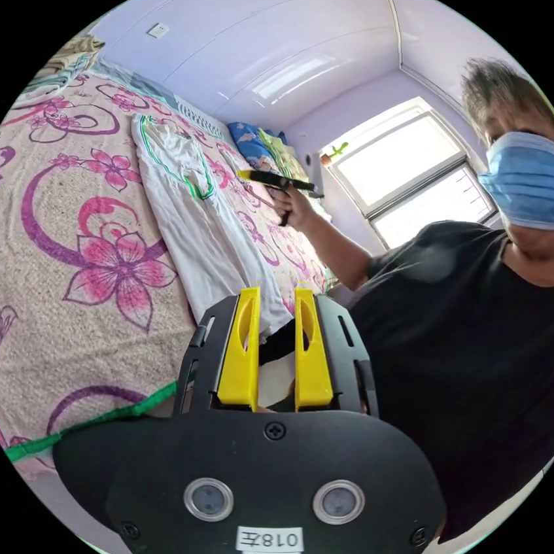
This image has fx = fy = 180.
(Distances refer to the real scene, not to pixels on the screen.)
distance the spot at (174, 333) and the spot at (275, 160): approx. 57.9 inches
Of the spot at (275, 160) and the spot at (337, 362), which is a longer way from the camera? the spot at (275, 160)
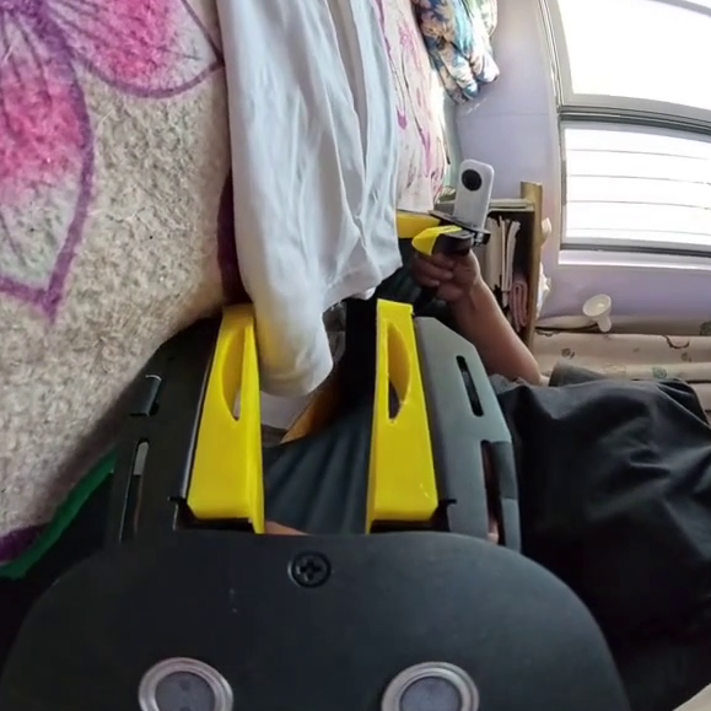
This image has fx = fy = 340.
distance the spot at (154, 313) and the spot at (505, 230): approx. 49.2 inches
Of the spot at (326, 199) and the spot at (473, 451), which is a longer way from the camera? the spot at (326, 199)
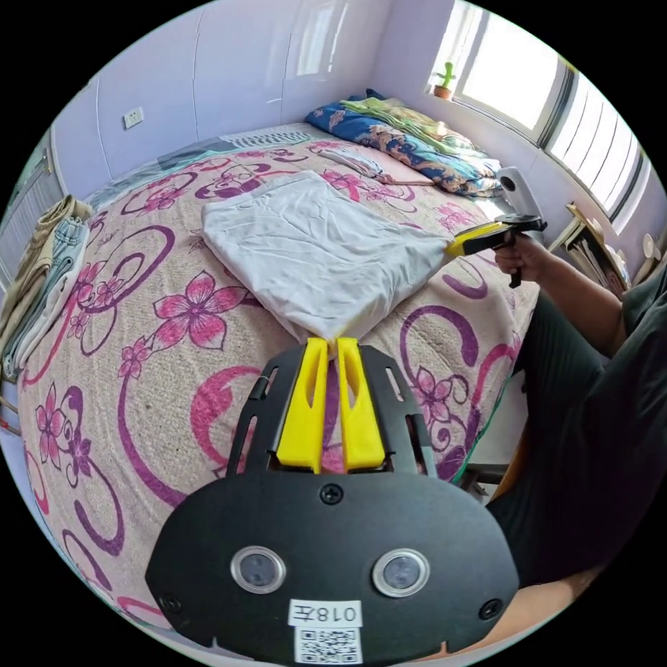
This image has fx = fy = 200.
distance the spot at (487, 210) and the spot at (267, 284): approx. 42.2 inches
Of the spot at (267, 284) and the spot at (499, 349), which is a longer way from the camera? the spot at (499, 349)
